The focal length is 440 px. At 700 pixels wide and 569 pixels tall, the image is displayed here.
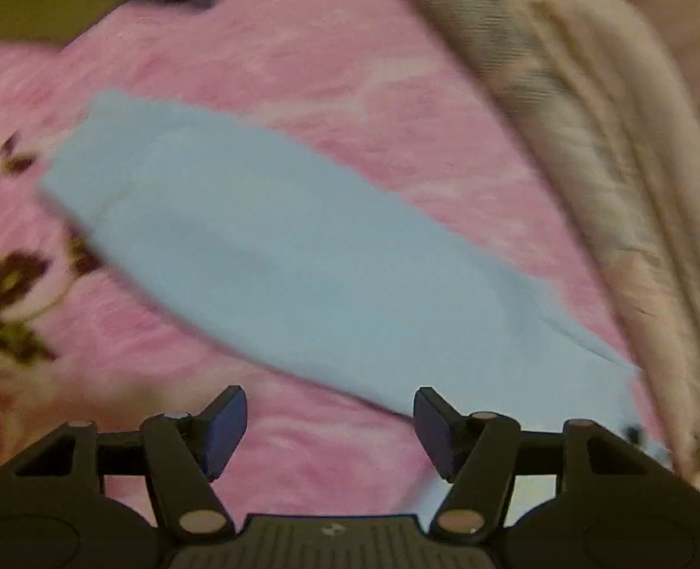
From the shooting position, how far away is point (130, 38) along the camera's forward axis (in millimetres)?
266

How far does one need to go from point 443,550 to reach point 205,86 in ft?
1.057

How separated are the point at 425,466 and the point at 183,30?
38.3 cm

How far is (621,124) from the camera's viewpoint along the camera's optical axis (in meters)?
0.401

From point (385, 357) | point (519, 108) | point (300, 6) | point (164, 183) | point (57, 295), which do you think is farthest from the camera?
point (519, 108)

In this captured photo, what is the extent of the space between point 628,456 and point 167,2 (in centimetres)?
40.0

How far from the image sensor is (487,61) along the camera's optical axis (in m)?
0.420

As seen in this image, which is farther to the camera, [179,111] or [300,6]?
[300,6]

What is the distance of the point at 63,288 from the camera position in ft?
0.682

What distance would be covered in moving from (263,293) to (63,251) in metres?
0.126

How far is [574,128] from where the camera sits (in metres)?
0.421

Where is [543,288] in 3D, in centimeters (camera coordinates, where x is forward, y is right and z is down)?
(43.3, 20.2, 0.4)

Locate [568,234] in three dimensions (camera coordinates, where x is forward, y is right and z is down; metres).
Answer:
(0.483, 0.262, -0.060)

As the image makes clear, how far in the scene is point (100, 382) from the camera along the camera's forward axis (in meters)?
0.206

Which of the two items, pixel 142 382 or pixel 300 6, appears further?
pixel 300 6

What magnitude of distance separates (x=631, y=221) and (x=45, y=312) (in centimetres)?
55.6

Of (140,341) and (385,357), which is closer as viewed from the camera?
(140,341)

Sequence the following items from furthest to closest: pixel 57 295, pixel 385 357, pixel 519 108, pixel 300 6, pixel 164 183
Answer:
pixel 519 108
pixel 300 6
pixel 385 357
pixel 164 183
pixel 57 295

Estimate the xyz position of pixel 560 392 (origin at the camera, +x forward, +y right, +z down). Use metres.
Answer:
(0.412, 0.218, 0.110)

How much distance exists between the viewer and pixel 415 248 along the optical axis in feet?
1.159

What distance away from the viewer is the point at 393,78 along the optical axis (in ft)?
1.315

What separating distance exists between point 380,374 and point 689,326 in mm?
450

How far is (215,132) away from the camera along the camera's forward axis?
0.286m
